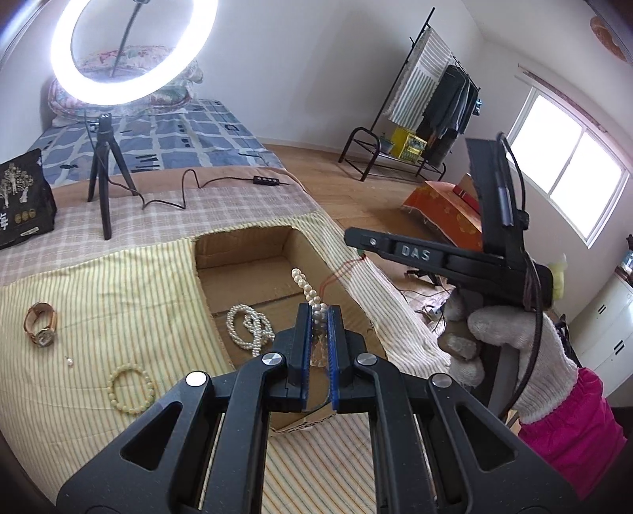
**Camera distance of the box at column 247, row 282?
A: 14in
B: 8in**
A

**The surface at column 321, row 65 is how far from the camera?
A: 124in
B: 12in
C: 26in
D: 57in**
D

**Along the viewing direction, how far away is the surface at column 328, row 393?
A: 10in
B: 5in**
A

**Measure the straight-line distance from the surface at column 243, row 376 to the box at column 247, row 282.
A: 11in
B: 19in**
A

**How far away from the viewer does the surface at column 467, row 303 sit?
A: 6in
B: 2in
C: 1in
D: 3in**
A

**closer one? the surface at column 198, row 365 / the surface at column 367, row 59
A: the surface at column 198, row 365
B: the surface at column 367, row 59**
A

**In terms of depth, which comes first from the camera: the surface at column 243, row 376 or the surface at column 376, row 171?
A: the surface at column 376, row 171
B: the surface at column 243, row 376**
B

